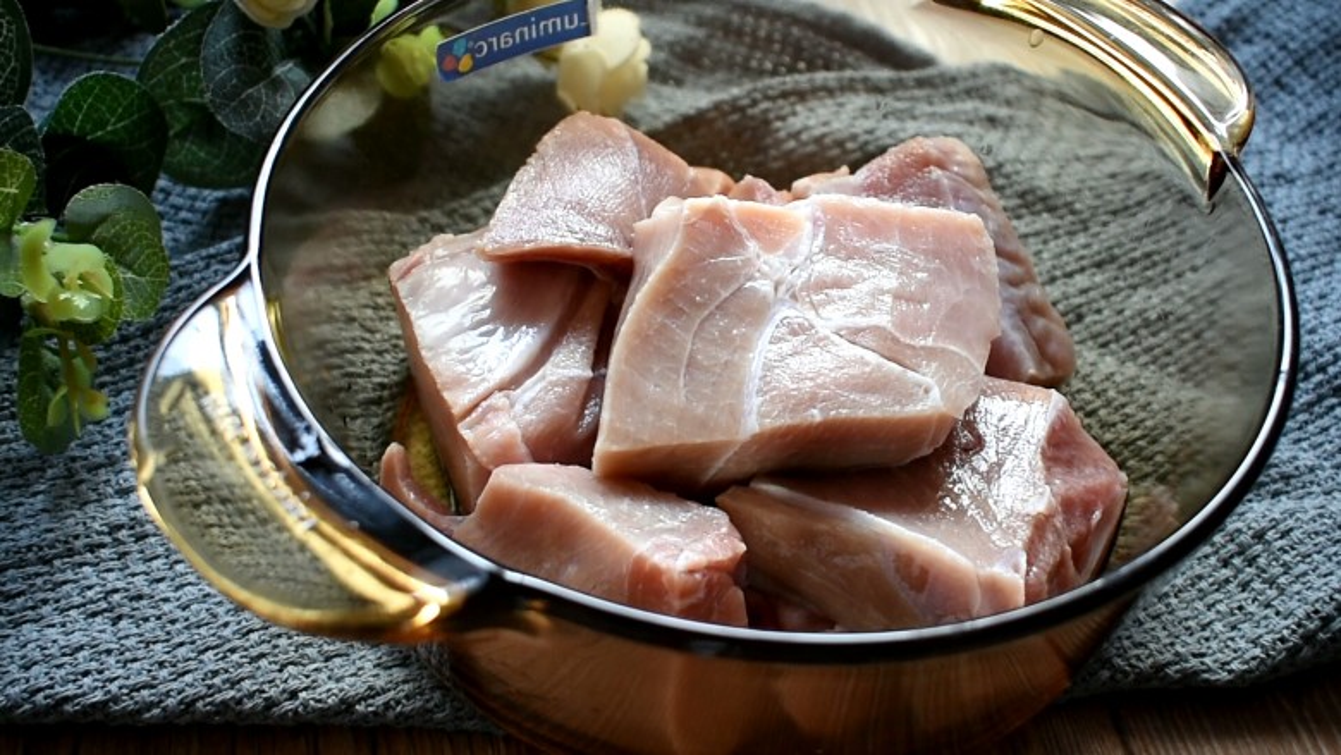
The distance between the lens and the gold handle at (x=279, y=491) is 407mm.
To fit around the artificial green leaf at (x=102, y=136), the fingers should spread 34mm.
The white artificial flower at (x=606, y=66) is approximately 30mm in width.
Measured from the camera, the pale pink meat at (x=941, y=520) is 450mm away.
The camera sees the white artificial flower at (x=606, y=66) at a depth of 560mm.
